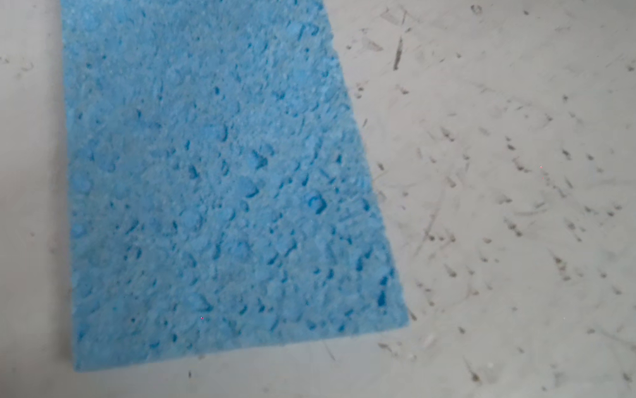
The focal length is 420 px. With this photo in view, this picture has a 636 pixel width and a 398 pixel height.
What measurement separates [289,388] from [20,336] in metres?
0.069

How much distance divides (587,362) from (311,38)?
103mm

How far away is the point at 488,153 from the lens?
13.8 centimetres

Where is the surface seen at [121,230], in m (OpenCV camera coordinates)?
(-0.046, 0.007, 0.093)

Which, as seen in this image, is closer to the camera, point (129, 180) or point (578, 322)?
point (129, 180)

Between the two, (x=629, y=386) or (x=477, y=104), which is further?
(x=477, y=104)

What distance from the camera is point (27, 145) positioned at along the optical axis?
0.107 m

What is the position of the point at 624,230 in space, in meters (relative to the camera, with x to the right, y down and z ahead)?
(0.078, 0.008, 0.139)

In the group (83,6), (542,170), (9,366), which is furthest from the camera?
(542,170)

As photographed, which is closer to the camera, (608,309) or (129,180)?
(129,180)

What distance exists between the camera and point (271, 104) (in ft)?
0.373

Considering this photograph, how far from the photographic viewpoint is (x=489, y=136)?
5.52 inches

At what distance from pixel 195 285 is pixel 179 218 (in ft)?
0.051

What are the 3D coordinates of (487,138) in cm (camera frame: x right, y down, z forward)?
(4.5, -1.6, 14.0)

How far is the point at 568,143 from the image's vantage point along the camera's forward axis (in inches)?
5.70

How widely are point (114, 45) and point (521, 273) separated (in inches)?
4.81

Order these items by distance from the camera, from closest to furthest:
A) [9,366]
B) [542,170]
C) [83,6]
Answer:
[9,366]
[83,6]
[542,170]

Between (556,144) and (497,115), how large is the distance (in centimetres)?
1.7

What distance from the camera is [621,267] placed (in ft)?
0.441

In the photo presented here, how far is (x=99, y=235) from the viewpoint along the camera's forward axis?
9.1 cm

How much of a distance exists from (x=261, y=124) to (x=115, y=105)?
0.039 m

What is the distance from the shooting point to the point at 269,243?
0.332 ft

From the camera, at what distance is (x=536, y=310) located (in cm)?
12.5
